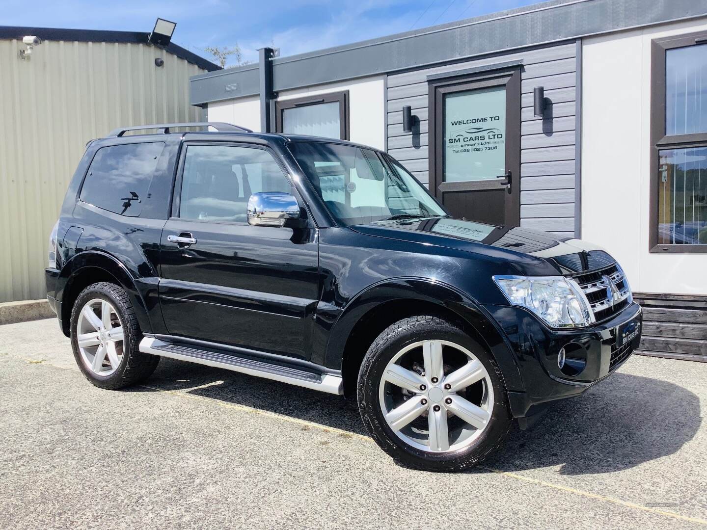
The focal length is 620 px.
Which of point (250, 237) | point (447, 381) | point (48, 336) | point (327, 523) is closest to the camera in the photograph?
point (327, 523)

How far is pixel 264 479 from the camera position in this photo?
9.95 ft

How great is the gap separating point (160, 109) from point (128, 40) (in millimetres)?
1169

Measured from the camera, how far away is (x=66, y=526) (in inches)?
102

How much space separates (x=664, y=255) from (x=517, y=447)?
348 cm

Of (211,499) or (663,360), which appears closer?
(211,499)

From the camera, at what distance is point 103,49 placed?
384 inches

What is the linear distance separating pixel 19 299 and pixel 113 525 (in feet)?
24.1

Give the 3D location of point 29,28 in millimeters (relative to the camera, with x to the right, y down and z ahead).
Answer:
(-4591, -3347, 8773)

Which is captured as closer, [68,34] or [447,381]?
[447,381]

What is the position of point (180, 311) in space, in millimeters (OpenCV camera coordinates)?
(-1131, 303, 4051)

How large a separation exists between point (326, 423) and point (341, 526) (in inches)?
50.9

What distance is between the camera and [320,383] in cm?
344

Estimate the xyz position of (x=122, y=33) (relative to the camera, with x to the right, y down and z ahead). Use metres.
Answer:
(-3.71, -3.72, 9.93)

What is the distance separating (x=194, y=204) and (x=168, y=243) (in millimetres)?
308

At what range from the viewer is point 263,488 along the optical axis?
9.64 ft

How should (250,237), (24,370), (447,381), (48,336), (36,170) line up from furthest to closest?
(36,170) → (48,336) → (24,370) → (250,237) → (447,381)

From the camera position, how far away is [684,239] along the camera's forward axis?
5.96m

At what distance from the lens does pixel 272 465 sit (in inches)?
126

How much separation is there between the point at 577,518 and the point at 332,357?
4.71ft

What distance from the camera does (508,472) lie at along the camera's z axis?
10.3ft

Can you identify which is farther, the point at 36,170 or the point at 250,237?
the point at 36,170

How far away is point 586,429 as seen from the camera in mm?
3734
